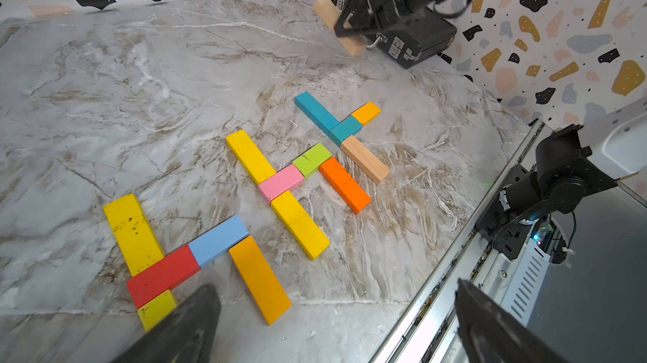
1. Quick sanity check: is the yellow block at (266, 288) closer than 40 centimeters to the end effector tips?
yes
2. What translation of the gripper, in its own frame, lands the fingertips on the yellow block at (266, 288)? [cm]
left by 7.8 centimeters / down by 15.1 centimeters / forward by 11.3 centimeters
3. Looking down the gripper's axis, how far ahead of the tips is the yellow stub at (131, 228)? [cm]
14.2 centimeters
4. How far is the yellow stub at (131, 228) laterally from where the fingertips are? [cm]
left by 22.8 centimeters
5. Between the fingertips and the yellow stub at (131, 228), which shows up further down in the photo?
the fingertips
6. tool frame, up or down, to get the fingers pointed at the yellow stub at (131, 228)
down
